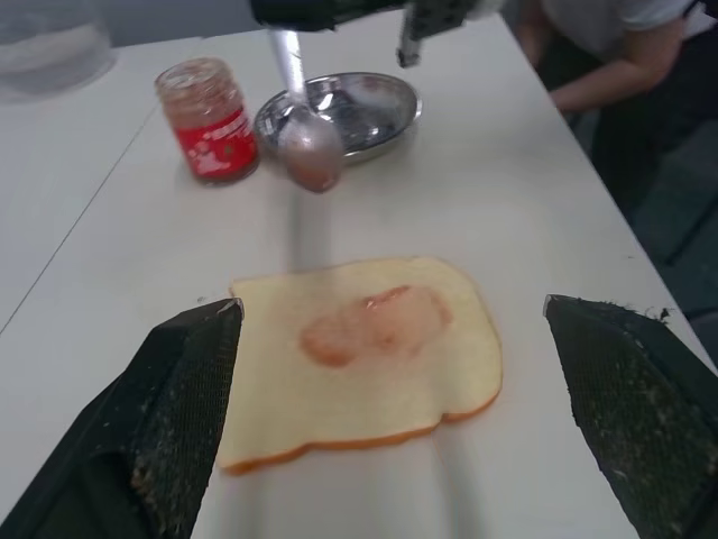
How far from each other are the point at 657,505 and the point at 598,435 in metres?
0.016

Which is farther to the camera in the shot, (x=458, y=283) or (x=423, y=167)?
(x=423, y=167)

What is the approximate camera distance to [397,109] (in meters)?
0.379

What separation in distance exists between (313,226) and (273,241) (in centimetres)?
3.0

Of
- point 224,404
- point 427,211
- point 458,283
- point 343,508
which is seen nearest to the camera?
point 224,404

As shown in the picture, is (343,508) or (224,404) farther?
(343,508)

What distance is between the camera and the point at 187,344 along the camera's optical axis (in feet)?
0.237

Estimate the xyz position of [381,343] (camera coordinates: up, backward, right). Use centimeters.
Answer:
(-3.4, -22.1, 1.2)

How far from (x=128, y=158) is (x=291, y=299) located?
27.0 centimetres

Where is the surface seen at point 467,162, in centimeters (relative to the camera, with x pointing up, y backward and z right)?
(8.5, -33.5, 8.2)

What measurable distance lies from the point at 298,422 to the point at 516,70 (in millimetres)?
397

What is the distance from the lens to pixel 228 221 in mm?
323

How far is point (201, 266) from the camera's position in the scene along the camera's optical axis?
0.293 m

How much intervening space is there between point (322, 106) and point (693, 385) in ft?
1.275

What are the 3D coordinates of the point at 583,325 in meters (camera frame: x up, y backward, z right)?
(-0.010, -0.086, 0.044)

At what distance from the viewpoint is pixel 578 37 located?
0.827m

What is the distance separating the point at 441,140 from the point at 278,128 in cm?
13.8

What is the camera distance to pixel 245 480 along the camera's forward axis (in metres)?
0.193

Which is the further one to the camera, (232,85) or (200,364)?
(232,85)

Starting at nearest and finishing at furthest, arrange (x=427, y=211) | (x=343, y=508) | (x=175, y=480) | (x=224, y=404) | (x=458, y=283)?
1. (x=175, y=480)
2. (x=224, y=404)
3. (x=343, y=508)
4. (x=458, y=283)
5. (x=427, y=211)

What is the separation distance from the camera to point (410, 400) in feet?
0.658

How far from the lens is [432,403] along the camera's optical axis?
0.198 m

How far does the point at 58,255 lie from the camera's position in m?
0.323
